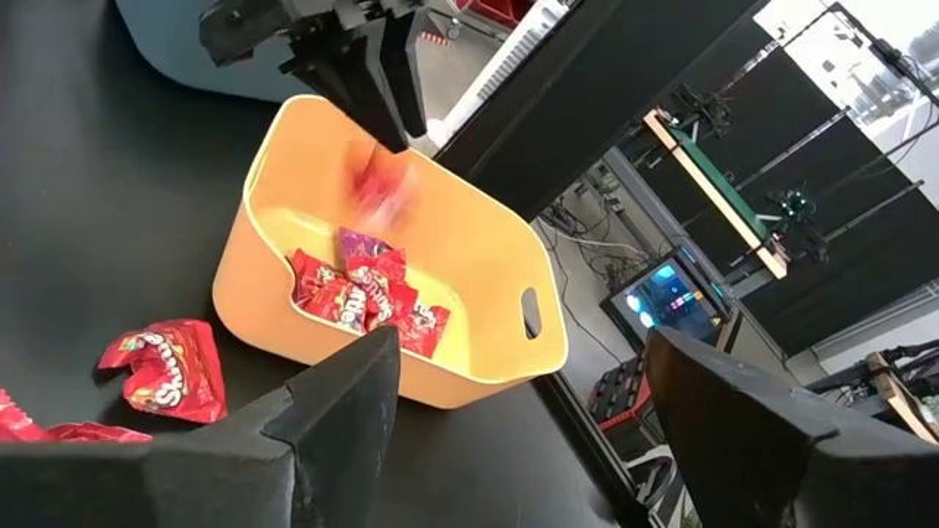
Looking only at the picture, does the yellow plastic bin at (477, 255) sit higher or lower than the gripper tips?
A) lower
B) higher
B

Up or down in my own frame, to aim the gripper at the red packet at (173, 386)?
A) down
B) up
A

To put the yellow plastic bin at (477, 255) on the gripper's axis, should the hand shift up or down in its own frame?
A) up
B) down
B

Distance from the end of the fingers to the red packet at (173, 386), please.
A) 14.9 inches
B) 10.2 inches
B

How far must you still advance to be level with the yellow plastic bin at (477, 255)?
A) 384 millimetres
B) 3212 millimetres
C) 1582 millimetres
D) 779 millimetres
A

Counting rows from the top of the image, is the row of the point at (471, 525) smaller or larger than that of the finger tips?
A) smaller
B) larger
B

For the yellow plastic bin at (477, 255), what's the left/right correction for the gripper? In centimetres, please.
left 1.1 centimetres

